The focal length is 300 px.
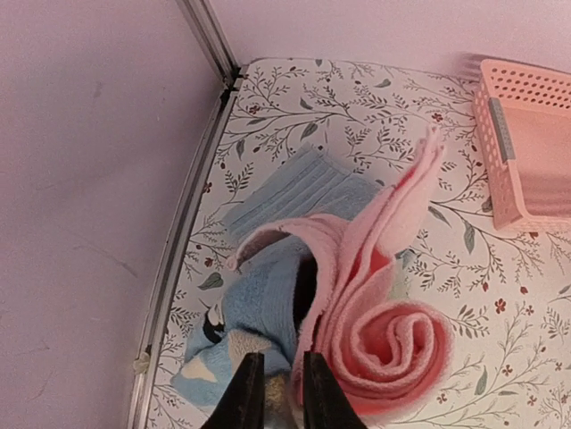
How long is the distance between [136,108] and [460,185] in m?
0.406

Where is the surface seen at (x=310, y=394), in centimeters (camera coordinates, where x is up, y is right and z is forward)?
(-5.2, 0.8, 7.5)

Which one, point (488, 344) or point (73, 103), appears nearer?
point (73, 103)

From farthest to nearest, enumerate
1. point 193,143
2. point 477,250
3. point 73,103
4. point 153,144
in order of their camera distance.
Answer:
point 193,143, point 153,144, point 477,250, point 73,103

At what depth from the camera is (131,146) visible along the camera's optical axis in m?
0.330

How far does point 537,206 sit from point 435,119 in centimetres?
18.2

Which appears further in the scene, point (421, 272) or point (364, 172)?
point (364, 172)

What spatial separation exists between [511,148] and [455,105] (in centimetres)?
14.3

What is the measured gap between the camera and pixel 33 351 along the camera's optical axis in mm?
213

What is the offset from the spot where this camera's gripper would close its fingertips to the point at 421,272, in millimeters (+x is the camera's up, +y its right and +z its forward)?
(-17, 155, 218)

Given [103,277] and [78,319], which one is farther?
[103,277]

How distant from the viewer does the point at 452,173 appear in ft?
1.109

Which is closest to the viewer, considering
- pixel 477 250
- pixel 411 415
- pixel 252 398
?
pixel 252 398

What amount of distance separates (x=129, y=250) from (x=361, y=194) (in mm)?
293

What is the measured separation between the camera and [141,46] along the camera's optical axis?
0.301 m

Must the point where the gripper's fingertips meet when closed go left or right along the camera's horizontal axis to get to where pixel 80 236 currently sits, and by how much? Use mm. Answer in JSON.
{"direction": "left", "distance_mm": 215}

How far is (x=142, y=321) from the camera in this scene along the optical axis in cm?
37.6

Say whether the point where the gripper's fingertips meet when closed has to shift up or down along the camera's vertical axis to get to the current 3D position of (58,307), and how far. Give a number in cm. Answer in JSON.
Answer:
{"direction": "down", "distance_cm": 5.1}

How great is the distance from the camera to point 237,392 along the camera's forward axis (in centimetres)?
6.9

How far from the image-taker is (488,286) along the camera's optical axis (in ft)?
0.945

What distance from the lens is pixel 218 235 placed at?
1.222 ft

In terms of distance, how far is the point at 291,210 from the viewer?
0.349 metres

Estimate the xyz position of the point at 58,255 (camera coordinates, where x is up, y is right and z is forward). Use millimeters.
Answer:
(-45, -226, 247)

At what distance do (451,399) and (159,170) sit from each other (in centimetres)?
46.2

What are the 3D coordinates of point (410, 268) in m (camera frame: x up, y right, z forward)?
(-0.065, 0.143, 0.315)

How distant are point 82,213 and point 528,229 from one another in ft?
1.638

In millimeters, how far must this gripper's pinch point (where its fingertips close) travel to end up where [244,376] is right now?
21
